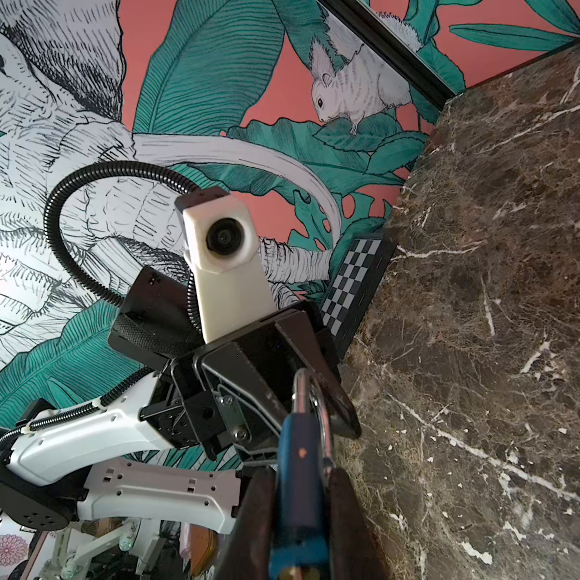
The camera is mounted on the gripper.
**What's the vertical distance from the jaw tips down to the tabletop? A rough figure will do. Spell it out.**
twenty-nine centimetres

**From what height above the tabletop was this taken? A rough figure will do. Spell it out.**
thirty-four centimetres

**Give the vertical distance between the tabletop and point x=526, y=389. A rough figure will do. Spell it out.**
zero centimetres

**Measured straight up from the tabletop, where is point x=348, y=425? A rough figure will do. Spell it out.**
twenty-six centimetres

